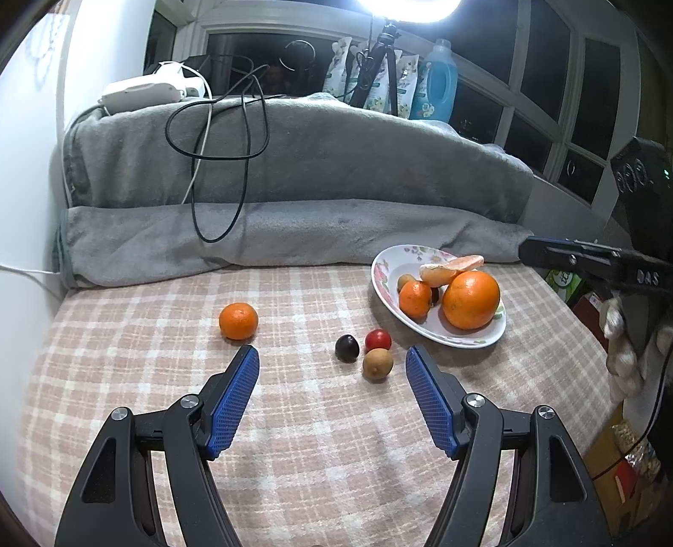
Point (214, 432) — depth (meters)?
Around 0.063 meters.
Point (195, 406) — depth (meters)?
Around 0.069 meters.
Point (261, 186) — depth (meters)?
Around 0.309 meters.
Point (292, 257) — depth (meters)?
Around 0.319 meters.
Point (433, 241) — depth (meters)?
Around 0.378 meters.
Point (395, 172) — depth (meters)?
Around 0.345 meters.
